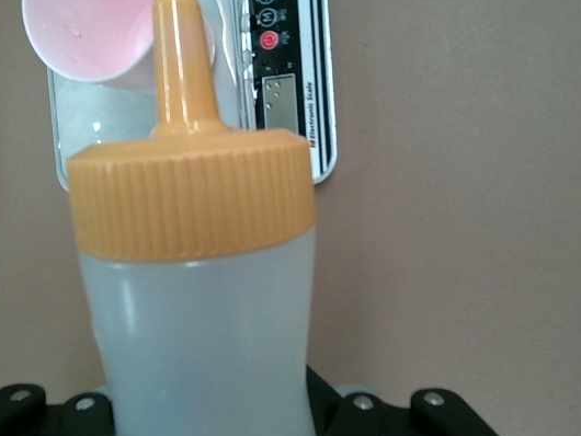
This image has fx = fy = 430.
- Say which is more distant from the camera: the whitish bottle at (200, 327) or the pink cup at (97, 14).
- The pink cup
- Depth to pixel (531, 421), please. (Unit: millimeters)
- 279 millimeters
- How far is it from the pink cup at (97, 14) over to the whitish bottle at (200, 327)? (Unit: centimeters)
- 19.8 centimeters
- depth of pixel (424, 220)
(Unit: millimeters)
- 281 millimeters
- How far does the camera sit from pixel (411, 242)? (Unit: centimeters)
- 28.5 centimeters
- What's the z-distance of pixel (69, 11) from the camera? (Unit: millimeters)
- 199 millimeters
